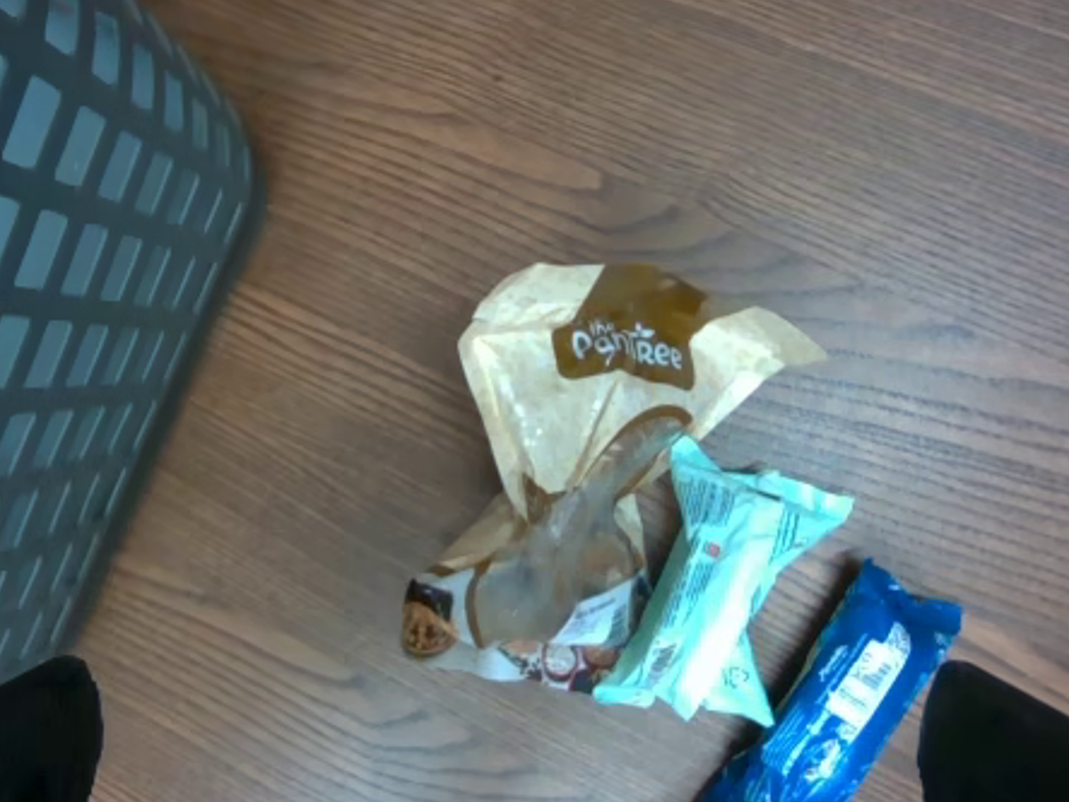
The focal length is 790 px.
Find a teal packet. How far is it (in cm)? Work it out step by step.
Location: (730, 584)
Opposite edges: (678, 715), (764, 472)
Size in pixels = sqrt((764 - 678)^2 + (715 - 472)^2) = 258 px
Real size ≈ 11.4 cm
Depth = focal length * real size / size in pixels = 790 * 11.4 / 258 = 34.9 cm
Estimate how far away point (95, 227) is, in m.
0.266
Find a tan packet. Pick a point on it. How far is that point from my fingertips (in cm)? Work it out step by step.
Where the fingertips would meet: pixel (494, 707), depth ≈ 9.5 cm
Tan packet: pixel (605, 355), depth ≈ 31.1 cm
Forward = object depth - fingertip depth = 31.1 - 9.5 = 21.6 cm
Right of the fingertips ≈ 4.2 cm
Down from the fingertips ≈ -6.4 cm
Total distance = sqrt(forward^2 + right^2 + down^2) = sqrt(21.6^2 + 4.2^2 + (-6.4)^2) = 22.9 cm
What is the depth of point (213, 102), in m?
0.328
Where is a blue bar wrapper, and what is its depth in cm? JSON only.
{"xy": [822, 714], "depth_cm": 33.8}
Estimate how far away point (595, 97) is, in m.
0.382
